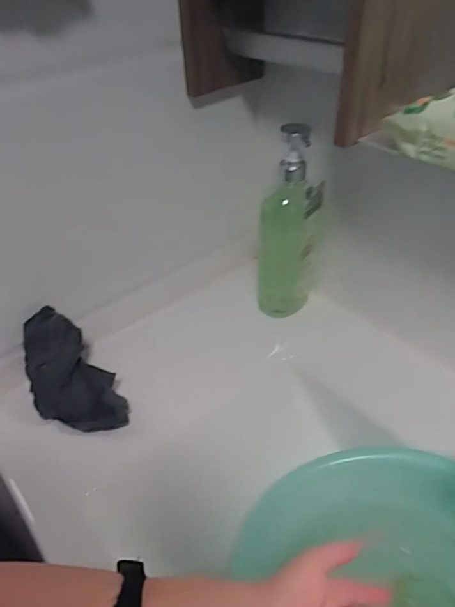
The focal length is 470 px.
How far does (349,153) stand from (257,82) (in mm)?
154

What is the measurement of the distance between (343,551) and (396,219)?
410 mm

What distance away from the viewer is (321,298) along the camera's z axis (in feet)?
2.32

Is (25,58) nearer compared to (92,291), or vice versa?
(25,58)

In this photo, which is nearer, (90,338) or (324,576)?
(324,576)

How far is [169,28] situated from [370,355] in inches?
18.71

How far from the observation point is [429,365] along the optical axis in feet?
2.01

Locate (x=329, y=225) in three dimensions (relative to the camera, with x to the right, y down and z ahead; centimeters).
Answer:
(14.5, -11.2, 67.1)

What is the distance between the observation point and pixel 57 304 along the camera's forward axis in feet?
2.02

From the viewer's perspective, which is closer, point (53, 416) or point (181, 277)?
point (53, 416)

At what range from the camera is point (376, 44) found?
417mm

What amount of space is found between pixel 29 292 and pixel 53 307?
0.126 ft

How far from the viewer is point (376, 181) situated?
0.62 m

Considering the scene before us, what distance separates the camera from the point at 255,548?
0.54 metres

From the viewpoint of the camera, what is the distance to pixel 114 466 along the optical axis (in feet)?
1.87

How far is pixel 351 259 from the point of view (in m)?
0.67

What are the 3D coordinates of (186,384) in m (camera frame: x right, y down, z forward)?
(-0.055, 0.109, 0.636)

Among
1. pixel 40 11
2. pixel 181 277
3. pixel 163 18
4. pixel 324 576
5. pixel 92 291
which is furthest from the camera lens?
pixel 181 277

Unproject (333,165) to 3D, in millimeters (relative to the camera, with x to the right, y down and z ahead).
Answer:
(141, -185, 629)

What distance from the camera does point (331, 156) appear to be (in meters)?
0.62

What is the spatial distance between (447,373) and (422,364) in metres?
0.03

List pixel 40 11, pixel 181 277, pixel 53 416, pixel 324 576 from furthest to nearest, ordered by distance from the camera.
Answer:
pixel 181 277 → pixel 53 416 → pixel 40 11 → pixel 324 576

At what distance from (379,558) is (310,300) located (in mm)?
346
